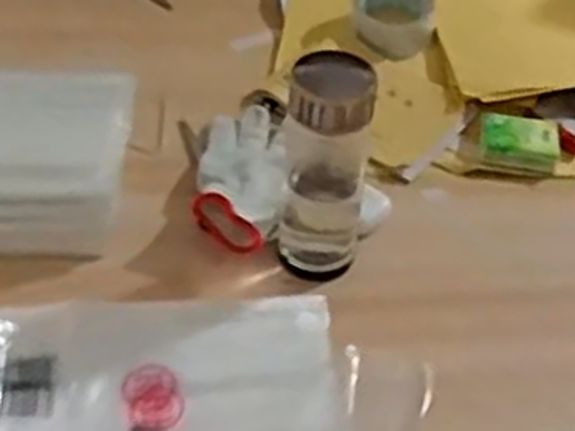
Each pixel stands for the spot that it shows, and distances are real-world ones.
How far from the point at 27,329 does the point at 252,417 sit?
7.39 inches

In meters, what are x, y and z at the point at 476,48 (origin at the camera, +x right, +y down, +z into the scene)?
(0.198, -0.175, 1.052)

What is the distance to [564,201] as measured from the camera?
36.75 inches

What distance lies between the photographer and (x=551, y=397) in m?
0.771

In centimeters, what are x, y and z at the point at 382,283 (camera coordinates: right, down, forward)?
(8.0, 5.7, 85.9)

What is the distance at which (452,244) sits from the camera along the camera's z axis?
35.28 inches

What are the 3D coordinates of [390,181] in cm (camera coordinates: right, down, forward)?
(9.6, -3.1, 94.7)

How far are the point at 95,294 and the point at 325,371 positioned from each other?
0.197 m

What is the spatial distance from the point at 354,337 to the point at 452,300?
0.310ft

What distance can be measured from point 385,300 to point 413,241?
77 mm

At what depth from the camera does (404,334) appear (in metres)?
0.818

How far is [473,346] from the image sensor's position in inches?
31.92

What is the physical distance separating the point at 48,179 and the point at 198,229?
12.7cm

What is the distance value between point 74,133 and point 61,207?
6.2 cm

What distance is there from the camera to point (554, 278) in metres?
0.866

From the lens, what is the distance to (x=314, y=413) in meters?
0.749

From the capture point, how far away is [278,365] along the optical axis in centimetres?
78.3

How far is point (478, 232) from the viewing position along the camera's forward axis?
90.9 cm
